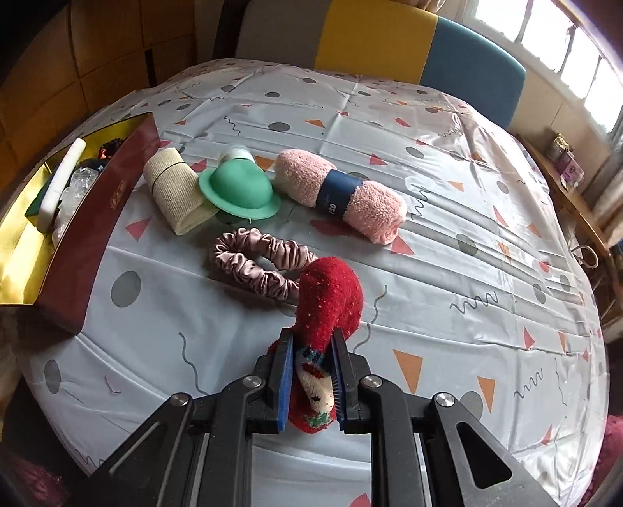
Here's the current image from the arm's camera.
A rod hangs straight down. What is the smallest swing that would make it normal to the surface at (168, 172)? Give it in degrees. 9
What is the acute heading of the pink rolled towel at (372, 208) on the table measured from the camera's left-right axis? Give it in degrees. 27
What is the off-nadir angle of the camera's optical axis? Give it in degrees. 35
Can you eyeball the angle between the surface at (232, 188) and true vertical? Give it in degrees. 68
